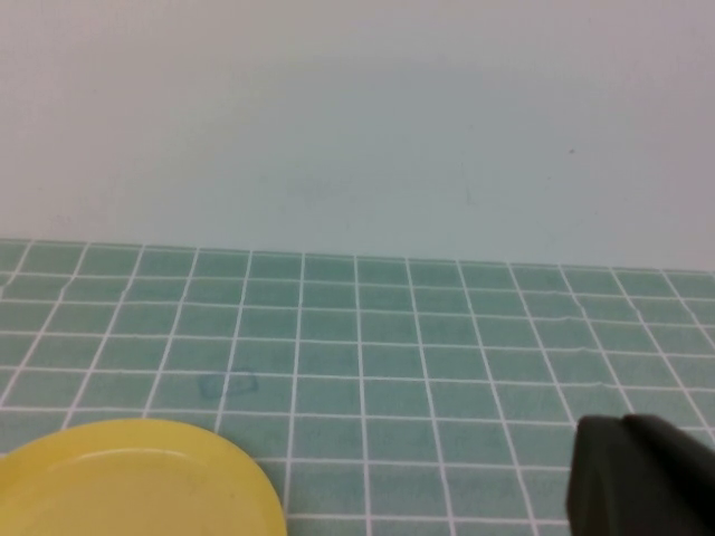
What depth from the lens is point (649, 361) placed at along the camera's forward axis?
1.748 ft

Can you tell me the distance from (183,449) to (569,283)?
14.84 inches

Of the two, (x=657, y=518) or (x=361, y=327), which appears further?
(x=361, y=327)

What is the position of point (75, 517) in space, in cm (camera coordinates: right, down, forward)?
(-15.1, 13.3, 37.8)

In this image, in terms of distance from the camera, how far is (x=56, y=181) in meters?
0.584

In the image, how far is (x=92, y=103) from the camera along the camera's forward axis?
54.6cm

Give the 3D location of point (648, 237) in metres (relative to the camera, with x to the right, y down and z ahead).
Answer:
(0.278, -0.037, 0.631)

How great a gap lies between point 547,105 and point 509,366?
0.713ft

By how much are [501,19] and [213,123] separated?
0.787 feet

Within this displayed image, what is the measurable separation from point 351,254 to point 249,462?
0.897 ft

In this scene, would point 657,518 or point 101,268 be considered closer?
point 657,518

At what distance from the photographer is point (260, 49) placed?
0.524 metres

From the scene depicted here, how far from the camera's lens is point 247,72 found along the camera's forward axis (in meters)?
0.533

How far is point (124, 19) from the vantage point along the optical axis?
0.509 m

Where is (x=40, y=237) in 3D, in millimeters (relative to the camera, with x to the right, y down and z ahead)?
(-278, -36, 615)

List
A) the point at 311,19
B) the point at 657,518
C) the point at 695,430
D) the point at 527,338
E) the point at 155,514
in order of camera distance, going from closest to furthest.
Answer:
the point at 657,518 → the point at 155,514 → the point at 695,430 → the point at 311,19 → the point at 527,338

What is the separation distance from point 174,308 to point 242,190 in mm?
122

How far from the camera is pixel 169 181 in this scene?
1.923ft

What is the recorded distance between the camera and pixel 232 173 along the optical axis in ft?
1.914

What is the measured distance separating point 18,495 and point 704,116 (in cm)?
57.5

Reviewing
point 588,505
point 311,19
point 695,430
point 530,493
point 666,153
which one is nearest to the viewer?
point 588,505

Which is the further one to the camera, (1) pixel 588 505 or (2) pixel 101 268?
(2) pixel 101 268

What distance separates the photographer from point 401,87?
1.785ft
